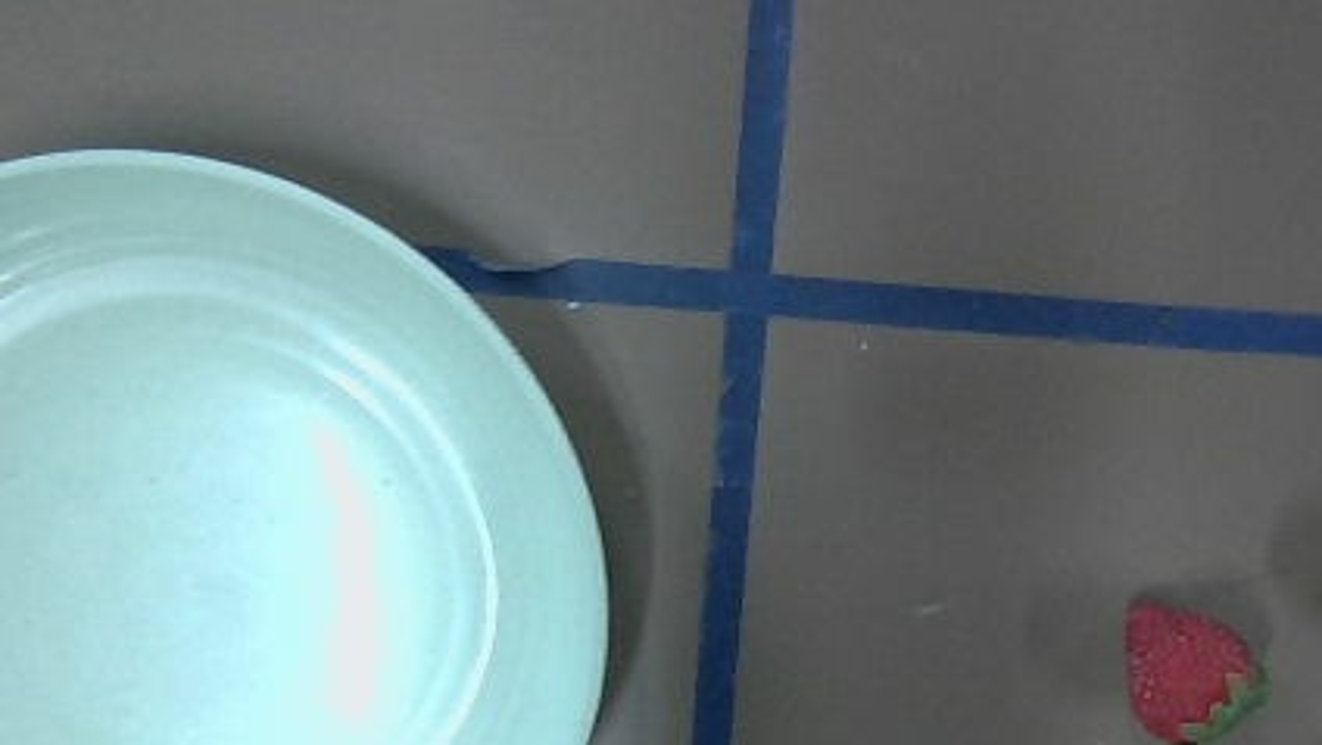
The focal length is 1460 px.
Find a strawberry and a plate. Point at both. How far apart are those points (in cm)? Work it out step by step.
Strawberry: at (1198, 674), depth ≈ 34.1 cm
Plate: at (229, 628), depth ≈ 34.2 cm
Offset in the image plane ≈ 22.8 cm
Depth offset = 34.2 − 34.1 = 0.1 cm
Straight-line distance = √(offset in the image plane² + depth offset²) = √(22.8² + 0.1²) = 22.8 cm
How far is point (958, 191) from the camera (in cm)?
33.6
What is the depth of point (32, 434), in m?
0.328
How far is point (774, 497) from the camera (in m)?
0.349
